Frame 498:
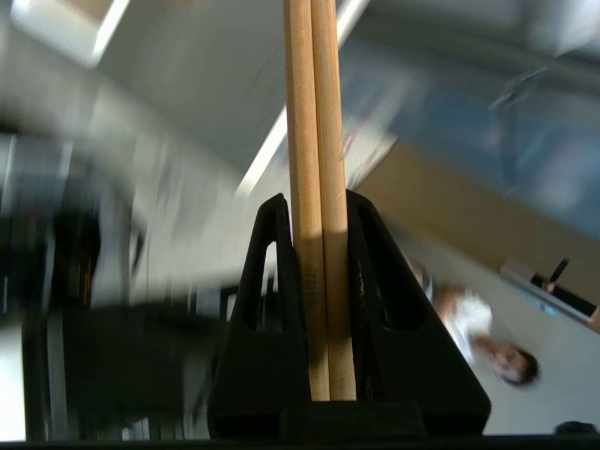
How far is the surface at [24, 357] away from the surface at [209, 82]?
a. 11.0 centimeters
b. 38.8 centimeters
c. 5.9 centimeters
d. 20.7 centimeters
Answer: b
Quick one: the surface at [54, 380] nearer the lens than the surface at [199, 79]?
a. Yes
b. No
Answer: b
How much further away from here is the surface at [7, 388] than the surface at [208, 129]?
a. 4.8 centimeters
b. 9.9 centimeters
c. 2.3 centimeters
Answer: b
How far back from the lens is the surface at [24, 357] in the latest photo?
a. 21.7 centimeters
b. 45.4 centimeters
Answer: b
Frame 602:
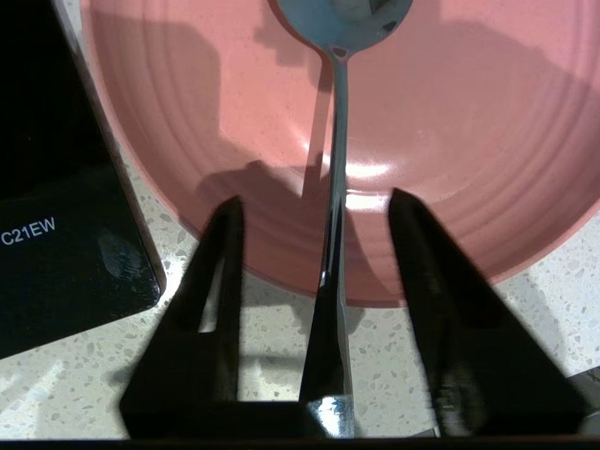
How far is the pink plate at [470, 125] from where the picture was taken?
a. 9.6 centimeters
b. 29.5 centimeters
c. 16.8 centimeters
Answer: c
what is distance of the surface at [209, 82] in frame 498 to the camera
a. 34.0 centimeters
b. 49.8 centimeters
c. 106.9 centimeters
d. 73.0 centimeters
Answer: a
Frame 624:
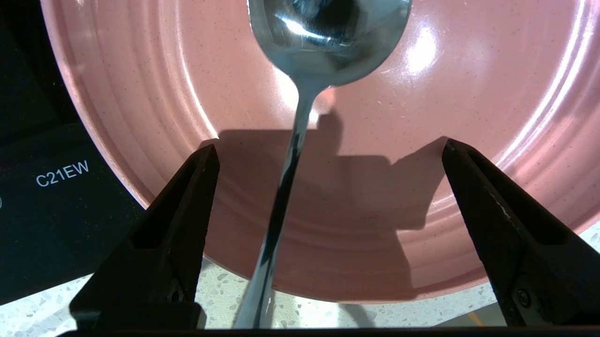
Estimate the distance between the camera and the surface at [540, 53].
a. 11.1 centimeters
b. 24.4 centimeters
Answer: a
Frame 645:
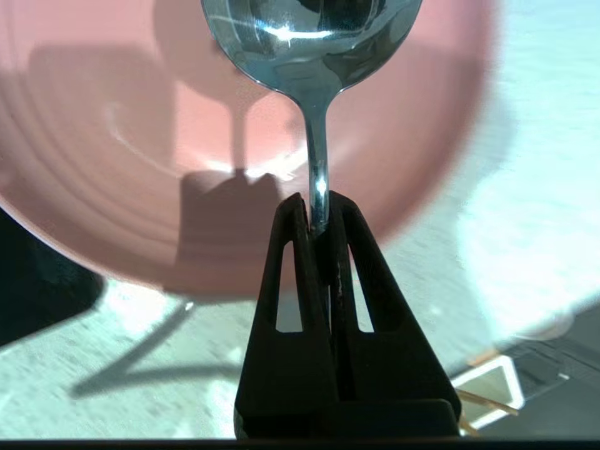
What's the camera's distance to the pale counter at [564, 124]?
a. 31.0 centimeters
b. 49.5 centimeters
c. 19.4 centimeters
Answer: c
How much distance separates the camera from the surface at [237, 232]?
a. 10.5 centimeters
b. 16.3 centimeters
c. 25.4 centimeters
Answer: b
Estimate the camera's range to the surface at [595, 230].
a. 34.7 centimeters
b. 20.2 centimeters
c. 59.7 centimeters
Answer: b
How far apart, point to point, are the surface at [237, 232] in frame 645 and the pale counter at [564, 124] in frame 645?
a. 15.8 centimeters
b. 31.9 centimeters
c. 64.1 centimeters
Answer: a
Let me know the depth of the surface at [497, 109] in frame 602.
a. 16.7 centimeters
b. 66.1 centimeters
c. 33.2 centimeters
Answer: a
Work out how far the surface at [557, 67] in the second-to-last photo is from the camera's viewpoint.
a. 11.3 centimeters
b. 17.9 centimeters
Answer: a
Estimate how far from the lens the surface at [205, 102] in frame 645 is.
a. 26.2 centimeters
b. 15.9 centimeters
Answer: b
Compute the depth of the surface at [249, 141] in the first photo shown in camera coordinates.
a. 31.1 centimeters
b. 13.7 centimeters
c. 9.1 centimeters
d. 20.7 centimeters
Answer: a
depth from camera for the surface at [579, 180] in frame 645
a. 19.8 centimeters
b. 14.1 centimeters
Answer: a
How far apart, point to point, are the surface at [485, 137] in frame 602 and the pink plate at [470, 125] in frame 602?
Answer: 0.8 centimeters.
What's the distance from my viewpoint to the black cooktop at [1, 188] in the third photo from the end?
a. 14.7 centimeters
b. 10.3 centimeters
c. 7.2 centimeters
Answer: a
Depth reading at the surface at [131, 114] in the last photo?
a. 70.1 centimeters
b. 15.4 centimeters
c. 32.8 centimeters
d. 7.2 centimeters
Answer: b
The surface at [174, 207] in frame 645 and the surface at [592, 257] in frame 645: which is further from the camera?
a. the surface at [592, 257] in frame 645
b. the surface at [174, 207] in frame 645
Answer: a
